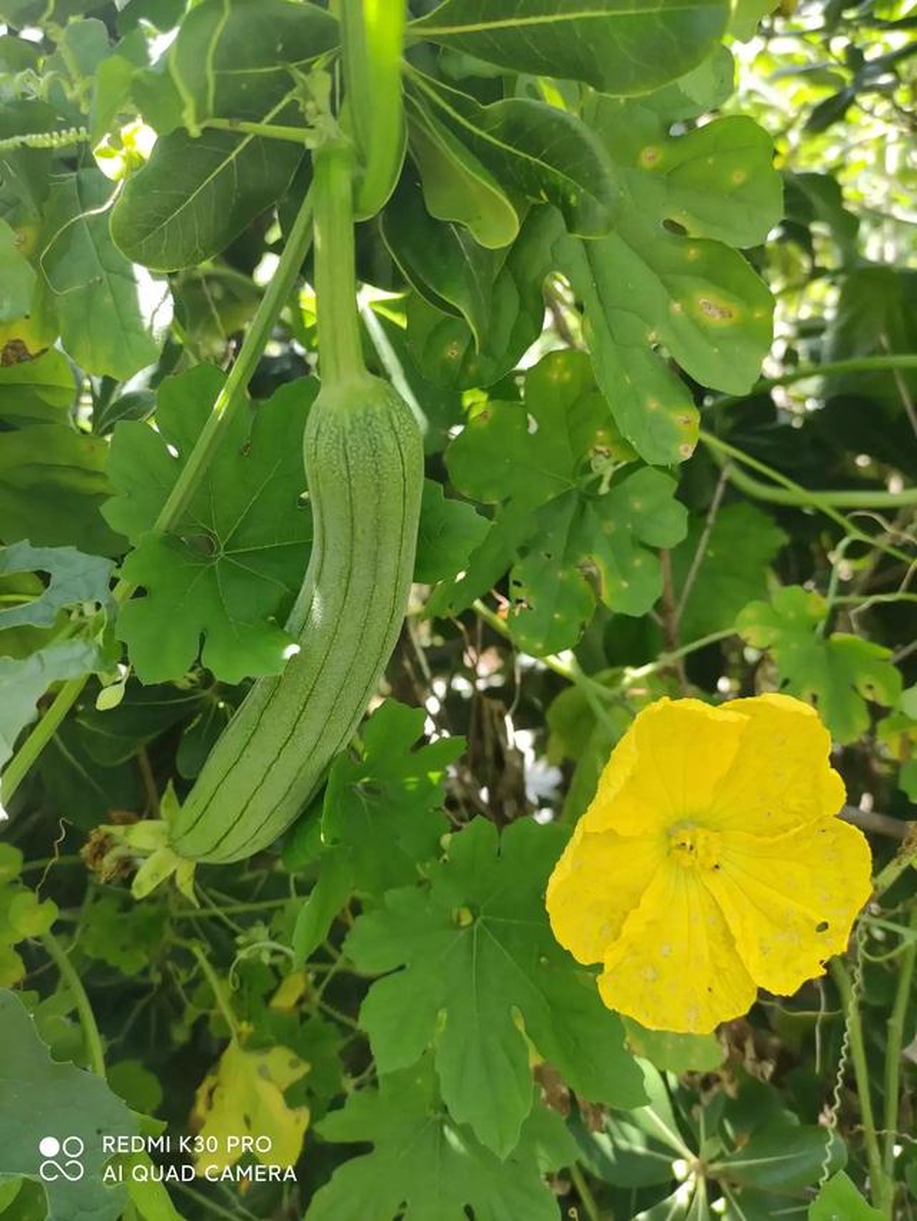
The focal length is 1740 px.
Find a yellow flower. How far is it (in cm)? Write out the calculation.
Pixel: (711, 862)
Edge pixels: (631, 1016), (797, 701)
Span in pixels = √((797 − 631)² + (1016 − 701)²) = 356 px
True span ≈ 10.6 cm
Depth = focal length × true span / span in pixels = 1740 × 10.6 / 356 = 51.8 cm
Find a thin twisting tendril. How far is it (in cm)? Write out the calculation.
Pixel: (844, 1052)
Edge pixels: (821, 1187), (861, 920)
Span in pixels = √((861 − 821)² + (1187 − 920)²) = 270 px
True span ≈ 9.1 cm
Depth = focal length × true span / span in pixels = 1740 × 9.1 / 270 = 58.6 cm
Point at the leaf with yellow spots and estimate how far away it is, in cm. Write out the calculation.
Pixel: (675, 267)
Edge pixels: (661, 462), (689, 92)
Span in pixels = √((689 − 661)² + (462 − 92)²) = 371 px
True span ≈ 10.6 cm
Depth = focal length × true span / span in pixels = 1740 × 10.6 / 371 = 49.7 cm
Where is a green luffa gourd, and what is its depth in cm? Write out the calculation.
Pixel: (337, 572)
Edge pixels: (262, 847), (343, 142)
Span in pixels = √((343 − 262)² + (847 − 142)²) = 710 px
True span ≈ 18.0 cm
Depth = focal length × true span / span in pixels = 1740 × 18.0 / 710 = 44.1 cm
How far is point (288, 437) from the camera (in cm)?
49.9
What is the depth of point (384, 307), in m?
0.584
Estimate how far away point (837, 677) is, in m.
0.585
